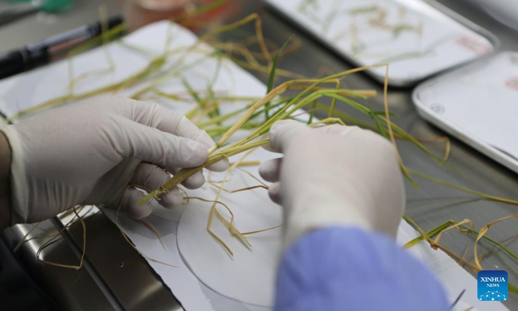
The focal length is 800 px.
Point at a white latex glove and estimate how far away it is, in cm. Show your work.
Pixel: (334, 179)
Edge pixels: (263, 163), (404, 199)
Span in the image = √((404 − 263)² + (199 − 163)²) = 146 px
Physical span ≈ 11.0 cm
Distance from the camera = focal length × physical span ÷ span in the image = 800 × 11.0 ÷ 146 = 60.3 cm
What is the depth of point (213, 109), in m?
0.834
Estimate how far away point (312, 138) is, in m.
0.623
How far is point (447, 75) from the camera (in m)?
0.858
